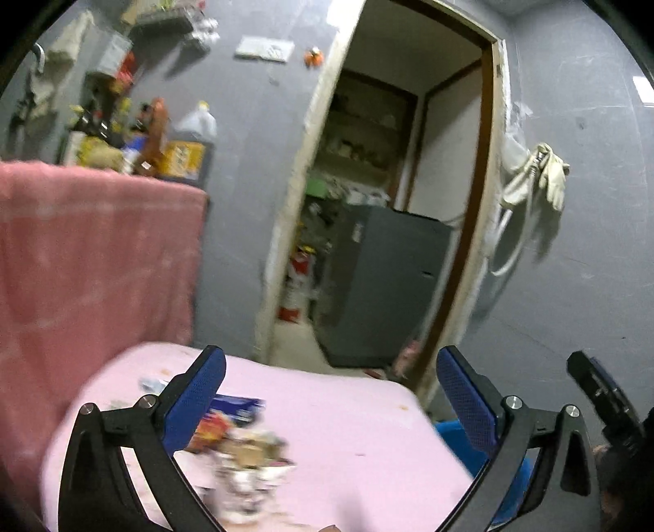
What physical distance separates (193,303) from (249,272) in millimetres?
208

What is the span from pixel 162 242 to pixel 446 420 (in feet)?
4.000

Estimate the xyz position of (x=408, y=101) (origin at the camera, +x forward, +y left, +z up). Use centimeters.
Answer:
(177.8, -72.8, 157.6)

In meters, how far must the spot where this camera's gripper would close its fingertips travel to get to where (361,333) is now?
1.160

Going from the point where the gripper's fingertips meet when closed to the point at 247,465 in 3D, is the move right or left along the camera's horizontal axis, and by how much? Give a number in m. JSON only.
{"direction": "left", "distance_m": 0.070}

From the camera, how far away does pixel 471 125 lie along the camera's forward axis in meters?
1.105

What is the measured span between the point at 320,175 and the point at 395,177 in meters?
0.621

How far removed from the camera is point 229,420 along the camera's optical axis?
8.89 inches

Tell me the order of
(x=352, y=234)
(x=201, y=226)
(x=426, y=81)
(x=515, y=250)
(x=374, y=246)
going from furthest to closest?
(x=426, y=81)
(x=352, y=234)
(x=374, y=246)
(x=515, y=250)
(x=201, y=226)

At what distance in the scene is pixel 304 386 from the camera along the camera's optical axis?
1.131 ft

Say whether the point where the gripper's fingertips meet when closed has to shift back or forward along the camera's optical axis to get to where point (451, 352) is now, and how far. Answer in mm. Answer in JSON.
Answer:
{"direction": "back", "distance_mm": 34}

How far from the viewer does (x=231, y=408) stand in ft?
0.806

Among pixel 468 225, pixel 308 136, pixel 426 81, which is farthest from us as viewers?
pixel 426 81

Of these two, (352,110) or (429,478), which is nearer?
(429,478)

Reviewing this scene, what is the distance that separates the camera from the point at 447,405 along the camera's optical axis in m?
0.938

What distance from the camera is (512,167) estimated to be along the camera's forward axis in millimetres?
674

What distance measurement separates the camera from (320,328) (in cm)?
150.8

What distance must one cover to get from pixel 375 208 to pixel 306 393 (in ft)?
3.030

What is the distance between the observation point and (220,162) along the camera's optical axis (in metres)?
0.608

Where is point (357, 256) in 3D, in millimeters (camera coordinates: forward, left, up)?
(1155, -136, 91)

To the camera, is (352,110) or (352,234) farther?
(352,110)

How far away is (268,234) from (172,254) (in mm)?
309

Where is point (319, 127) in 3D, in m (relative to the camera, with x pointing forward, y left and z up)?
(0.657, 0.025, 0.445)

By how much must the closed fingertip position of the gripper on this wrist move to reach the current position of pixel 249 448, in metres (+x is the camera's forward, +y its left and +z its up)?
(0.049, 0.071, -0.121)

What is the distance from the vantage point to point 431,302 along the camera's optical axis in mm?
1291

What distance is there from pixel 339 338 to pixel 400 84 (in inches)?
84.31

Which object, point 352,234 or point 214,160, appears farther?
point 352,234
